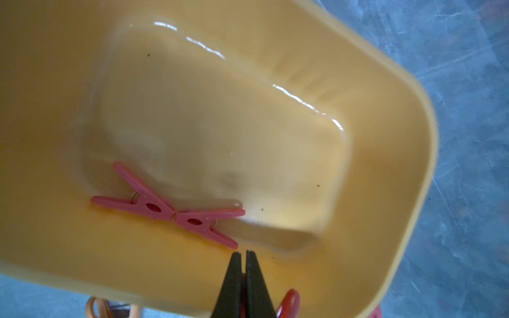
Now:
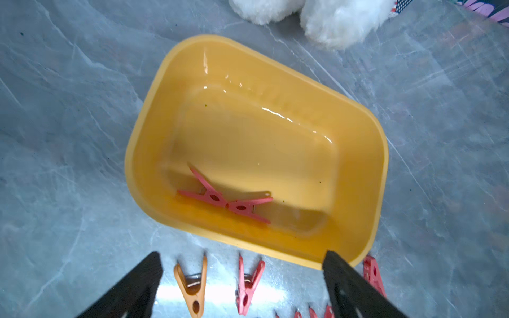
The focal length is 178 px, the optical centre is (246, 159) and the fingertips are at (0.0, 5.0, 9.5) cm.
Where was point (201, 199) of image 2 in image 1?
[130, 210]
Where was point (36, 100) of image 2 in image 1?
out of view
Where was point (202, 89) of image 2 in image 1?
[142, 25]
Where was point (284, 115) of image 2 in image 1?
[275, 81]
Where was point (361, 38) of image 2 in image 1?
out of view
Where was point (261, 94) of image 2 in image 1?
[241, 43]
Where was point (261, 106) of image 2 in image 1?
[239, 63]
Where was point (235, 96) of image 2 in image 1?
[198, 42]
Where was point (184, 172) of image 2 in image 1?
[109, 162]
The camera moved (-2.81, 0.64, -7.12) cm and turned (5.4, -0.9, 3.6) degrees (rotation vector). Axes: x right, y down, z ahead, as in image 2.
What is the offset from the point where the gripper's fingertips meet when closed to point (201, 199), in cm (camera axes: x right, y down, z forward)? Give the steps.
In image 1: (130, 210)
Lens distortion: small
With the camera's turn undone = (130, 210) rotated by (-5.4, 0.9, -3.6) degrees = (134, 235)
Parallax in x = 134 - 201 = -67 px
Pixels from centre = 134 - 246 = -112 px
Depth = (focal length * move right - pixels from centre * move ahead) / parallax = (178 * (-2.81) - (-112) * (-7.12)) / (-67) = (-500.18 - 797.44) / (-67) = -1297.62 / (-67) = 19.4 cm
Right of the camera ≈ -4.9 cm
Down from the camera ≈ 4.1 cm
From the fingertips = (right, down, depth) - fingertips = (-4.9, 4.1, 19.4) - (0.0, 5.0, 9.5) = (-4.9, -0.9, 9.9) cm
If I closed now, would that point be between the fingertips? no
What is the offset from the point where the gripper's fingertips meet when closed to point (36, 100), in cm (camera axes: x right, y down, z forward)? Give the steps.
In image 1: out of view, so can't triangulate
Depth by eye ≈ 18.4 cm
Right of the camera ≈ -21.8 cm
Down from the camera ≈ -5.8 cm
From the fingertips = (right, down, depth) - fingertips = (-21.8, -5.8, 18.4) - (0.0, 5.0, 9.5) = (-21.8, -10.8, 8.9) cm
If I closed now, would that point be between the fingertips? no
